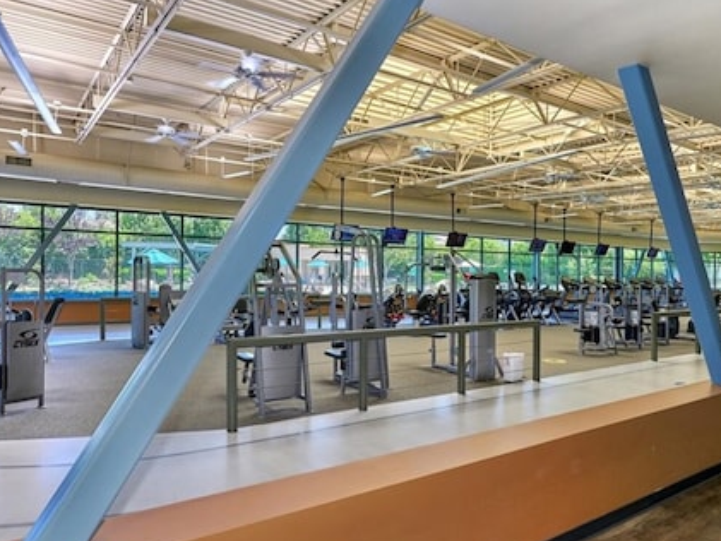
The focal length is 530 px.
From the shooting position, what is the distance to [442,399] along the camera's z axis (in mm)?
4536

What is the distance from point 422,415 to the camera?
405cm

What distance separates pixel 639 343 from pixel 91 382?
870 centimetres

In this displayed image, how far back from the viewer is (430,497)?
218cm

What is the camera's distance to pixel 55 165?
9870mm

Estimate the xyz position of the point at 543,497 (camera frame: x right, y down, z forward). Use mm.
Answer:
(894, 1116, 2629)

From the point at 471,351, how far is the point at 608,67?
3.57 m

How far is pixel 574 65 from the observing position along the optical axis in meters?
3.57

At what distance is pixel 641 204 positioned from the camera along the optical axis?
17.8m

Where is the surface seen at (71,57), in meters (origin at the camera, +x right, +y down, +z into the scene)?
(-3.86, -2.83, 6.83)

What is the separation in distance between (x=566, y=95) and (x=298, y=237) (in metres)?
9.42

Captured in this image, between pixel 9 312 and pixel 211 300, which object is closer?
pixel 211 300

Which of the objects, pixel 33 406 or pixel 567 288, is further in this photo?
pixel 567 288

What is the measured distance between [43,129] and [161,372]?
1139cm

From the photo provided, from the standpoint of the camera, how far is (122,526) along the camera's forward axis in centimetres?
166

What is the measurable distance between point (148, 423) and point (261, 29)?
558 cm

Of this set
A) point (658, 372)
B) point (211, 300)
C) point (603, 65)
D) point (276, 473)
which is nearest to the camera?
point (211, 300)

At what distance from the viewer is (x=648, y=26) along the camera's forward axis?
2.94 m

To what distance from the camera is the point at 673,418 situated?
3412 mm

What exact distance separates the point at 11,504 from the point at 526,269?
826 inches

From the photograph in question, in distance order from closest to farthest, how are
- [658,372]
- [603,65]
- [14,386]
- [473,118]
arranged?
[603,65] → [14,386] → [658,372] → [473,118]

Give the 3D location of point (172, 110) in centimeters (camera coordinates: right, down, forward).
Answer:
(-317, -268, 867)

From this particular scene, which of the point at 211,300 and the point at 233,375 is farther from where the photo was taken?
the point at 233,375
